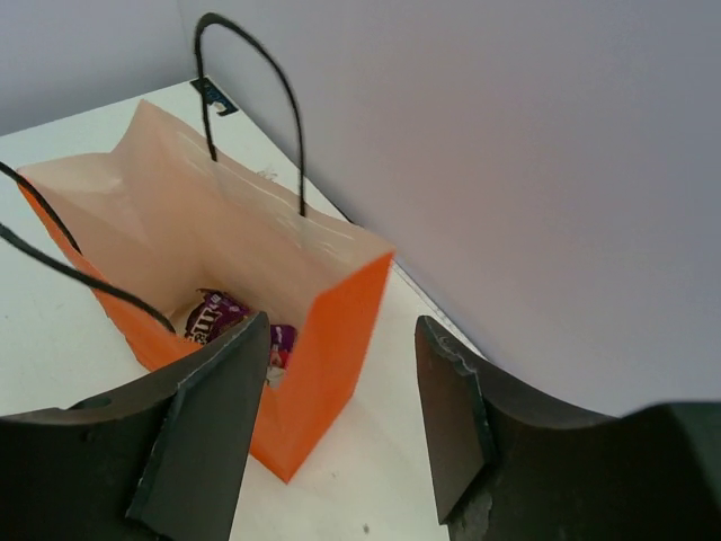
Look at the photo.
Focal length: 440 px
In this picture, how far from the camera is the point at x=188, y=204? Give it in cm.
Around 34.7 centimetres.
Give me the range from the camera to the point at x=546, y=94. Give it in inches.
I'd say 12.4 inches.
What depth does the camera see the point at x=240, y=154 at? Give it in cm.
About 66.3 centimetres from the camera.
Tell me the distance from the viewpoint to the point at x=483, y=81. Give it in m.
The depth is 0.353 metres.
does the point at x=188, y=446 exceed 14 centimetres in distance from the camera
nope
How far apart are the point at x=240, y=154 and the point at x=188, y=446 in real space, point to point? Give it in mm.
That's roughly 639 millimetres.
